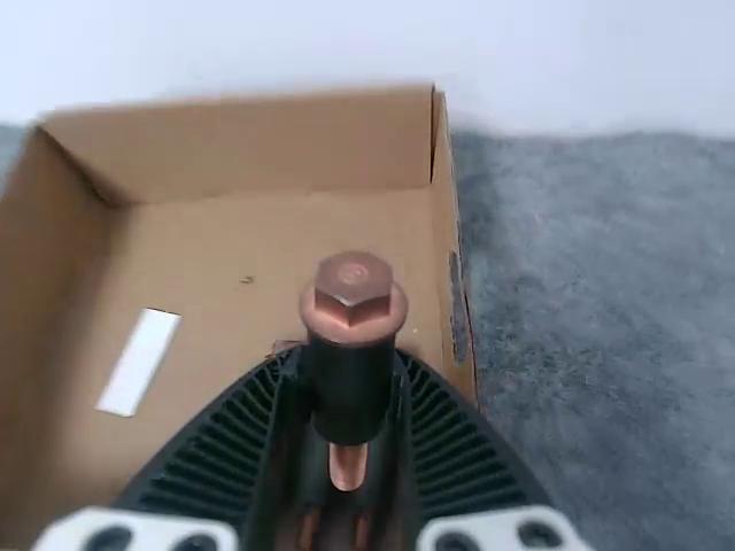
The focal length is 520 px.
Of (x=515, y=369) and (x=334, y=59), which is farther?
(x=334, y=59)

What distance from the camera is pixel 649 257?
0.26 m

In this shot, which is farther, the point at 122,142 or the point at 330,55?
the point at 330,55

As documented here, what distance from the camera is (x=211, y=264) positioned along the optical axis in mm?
272

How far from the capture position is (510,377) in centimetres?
23.3

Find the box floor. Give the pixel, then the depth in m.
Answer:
(231,264), 0.271 m

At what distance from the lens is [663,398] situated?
0.733ft

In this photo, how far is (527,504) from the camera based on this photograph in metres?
0.08

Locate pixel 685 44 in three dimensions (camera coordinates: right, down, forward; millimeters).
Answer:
(152, -115, 257)

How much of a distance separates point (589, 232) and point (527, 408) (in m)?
0.10

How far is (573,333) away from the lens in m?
0.24

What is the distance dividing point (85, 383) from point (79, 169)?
0.11 meters

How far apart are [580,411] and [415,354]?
0.246 feet

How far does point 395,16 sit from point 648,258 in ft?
0.57

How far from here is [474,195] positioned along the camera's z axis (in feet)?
0.95

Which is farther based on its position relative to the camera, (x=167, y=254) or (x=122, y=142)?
(x=167, y=254)

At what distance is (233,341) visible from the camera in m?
0.25

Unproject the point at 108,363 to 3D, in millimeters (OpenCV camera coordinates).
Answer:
(-128, 41, 246)
